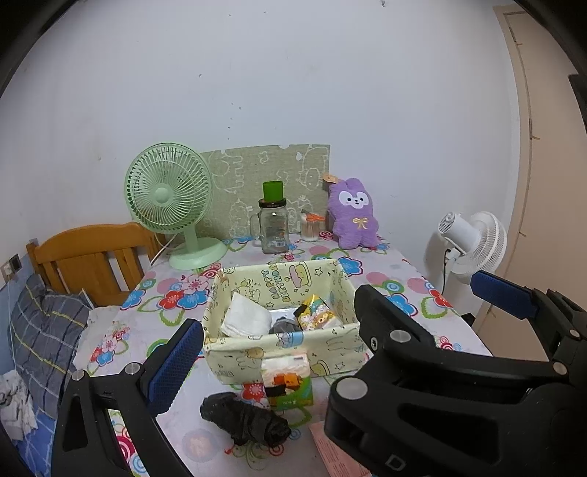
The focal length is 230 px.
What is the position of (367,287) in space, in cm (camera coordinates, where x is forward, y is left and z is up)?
(10.5, -3.5, -1.5)

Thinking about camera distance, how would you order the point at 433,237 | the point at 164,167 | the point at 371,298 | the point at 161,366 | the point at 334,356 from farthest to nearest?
the point at 433,237, the point at 164,167, the point at 334,356, the point at 371,298, the point at 161,366

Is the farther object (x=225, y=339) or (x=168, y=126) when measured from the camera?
(x=168, y=126)

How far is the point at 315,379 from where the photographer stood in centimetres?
27.3

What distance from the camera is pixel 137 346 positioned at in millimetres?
308

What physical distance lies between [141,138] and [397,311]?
2.615 feet

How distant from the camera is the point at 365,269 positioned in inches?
20.62

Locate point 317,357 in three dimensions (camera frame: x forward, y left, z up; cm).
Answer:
(25.0, -2.5, -12.0)

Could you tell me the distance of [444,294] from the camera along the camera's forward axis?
1021 mm

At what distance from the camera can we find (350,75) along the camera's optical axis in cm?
52.2

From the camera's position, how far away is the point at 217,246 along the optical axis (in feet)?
2.040

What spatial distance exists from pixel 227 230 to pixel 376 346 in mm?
696

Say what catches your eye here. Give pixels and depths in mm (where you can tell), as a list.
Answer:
- purple plush (354, 213): 607 mm
- small jar (310, 228): 656 mm
- green desk fan (169, 198): 420 mm
- colourful tissue pack (317, 312): 317 mm
- wooden headboard (88, 257)
- yellow cartoon-print fabric box (283, 349): 232 mm

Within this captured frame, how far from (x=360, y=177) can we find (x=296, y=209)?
239 mm

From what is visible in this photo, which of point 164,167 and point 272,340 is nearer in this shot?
point 272,340

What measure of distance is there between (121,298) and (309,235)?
2.652 feet

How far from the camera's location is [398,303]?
40.5cm

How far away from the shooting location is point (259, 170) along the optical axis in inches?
25.30
